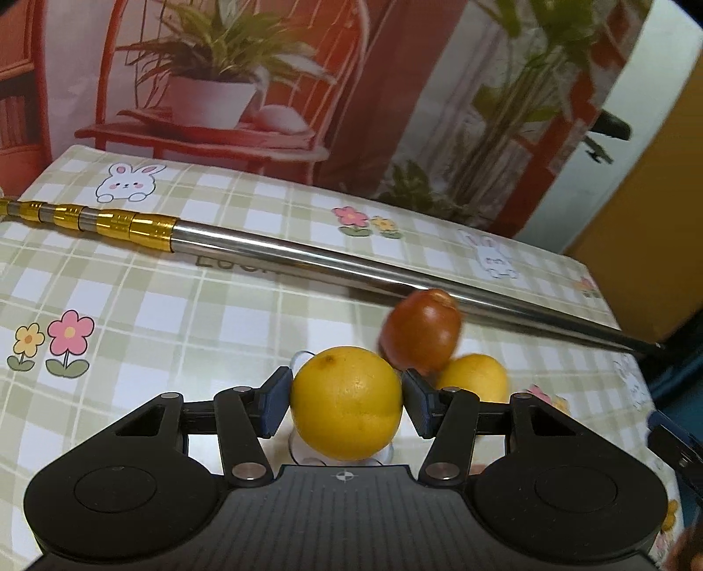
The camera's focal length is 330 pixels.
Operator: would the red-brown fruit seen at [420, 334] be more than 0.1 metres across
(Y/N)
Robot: N
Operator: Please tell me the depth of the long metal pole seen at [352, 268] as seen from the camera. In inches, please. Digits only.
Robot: 10.4
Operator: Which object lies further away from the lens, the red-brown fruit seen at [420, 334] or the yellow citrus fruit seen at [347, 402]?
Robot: red-brown fruit
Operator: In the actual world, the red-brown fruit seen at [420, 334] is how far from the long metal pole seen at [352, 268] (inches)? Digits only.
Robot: 3.2
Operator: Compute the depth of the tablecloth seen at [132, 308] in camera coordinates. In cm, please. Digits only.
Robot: 20.2
